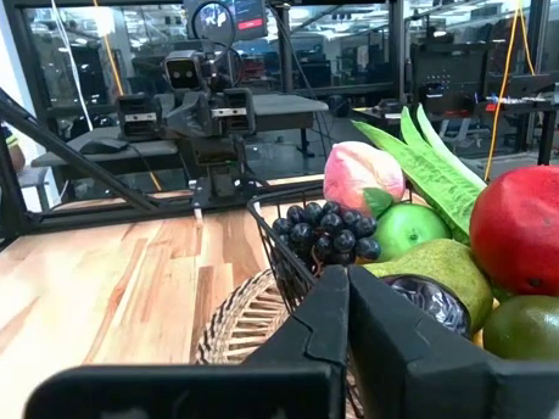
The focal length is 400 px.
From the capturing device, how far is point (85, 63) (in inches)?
134.91

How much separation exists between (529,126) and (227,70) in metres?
3.849

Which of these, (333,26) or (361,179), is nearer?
(361,179)

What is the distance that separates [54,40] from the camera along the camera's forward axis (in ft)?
11.030

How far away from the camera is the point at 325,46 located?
11.554 feet

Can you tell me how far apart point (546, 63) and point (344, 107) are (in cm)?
212.3

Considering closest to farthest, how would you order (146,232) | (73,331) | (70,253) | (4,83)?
(73,331) → (70,253) → (146,232) → (4,83)

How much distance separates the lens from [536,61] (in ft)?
11.856

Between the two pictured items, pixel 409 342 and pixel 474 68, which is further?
pixel 474 68

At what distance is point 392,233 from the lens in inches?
12.43

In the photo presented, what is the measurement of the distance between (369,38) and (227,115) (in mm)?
3385

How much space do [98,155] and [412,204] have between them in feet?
2.939

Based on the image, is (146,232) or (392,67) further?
(392,67)

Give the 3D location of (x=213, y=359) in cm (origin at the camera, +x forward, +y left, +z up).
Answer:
(35.1, 5.7, -13.3)

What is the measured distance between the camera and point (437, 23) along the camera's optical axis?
11.513 feet

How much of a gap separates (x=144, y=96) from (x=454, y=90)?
83.25 inches

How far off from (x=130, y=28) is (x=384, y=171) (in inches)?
140.71

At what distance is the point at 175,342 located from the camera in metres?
0.389

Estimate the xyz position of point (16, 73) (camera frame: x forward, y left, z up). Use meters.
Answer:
(3.296, 2.080, 1.078)

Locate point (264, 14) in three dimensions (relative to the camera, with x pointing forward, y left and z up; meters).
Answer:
(1.035, 0.036, 0.511)

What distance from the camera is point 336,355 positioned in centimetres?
5.9

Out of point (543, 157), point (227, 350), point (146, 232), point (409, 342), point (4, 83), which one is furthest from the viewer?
point (4, 83)

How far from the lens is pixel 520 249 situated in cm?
20.5
